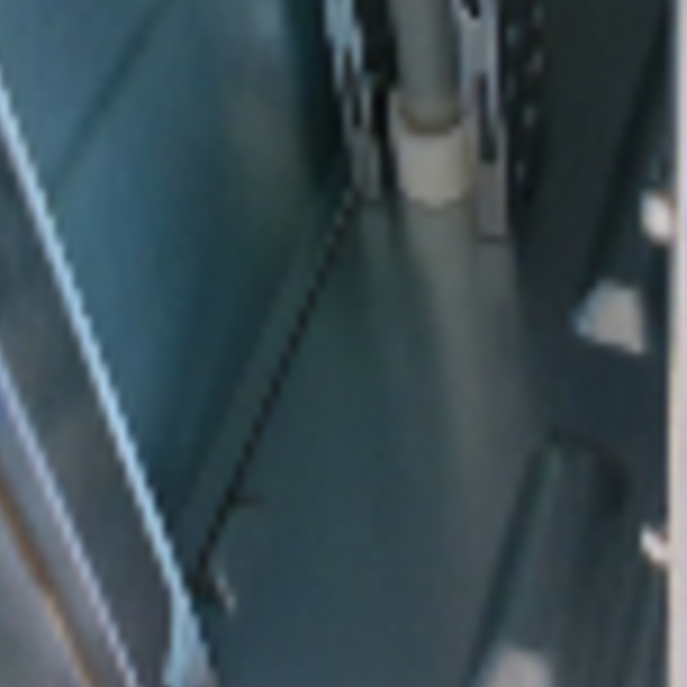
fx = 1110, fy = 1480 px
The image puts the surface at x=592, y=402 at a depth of 17.6 cm.
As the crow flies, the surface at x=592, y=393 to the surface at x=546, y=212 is 3.0 cm.
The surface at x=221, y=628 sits 16.9 cm from the camera.
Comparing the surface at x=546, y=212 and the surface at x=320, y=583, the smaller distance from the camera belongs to the surface at x=320, y=583.
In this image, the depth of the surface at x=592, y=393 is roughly 17.7 cm.
